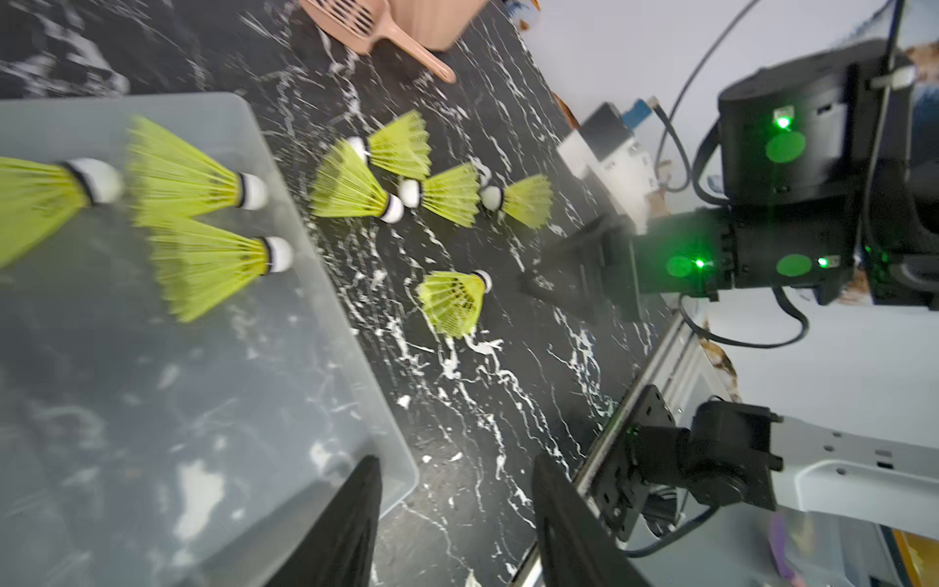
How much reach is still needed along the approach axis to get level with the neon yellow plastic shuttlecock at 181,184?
roughly 0.149 m
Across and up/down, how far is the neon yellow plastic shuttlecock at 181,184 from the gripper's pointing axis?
0.175 m to the left and 0.049 m up
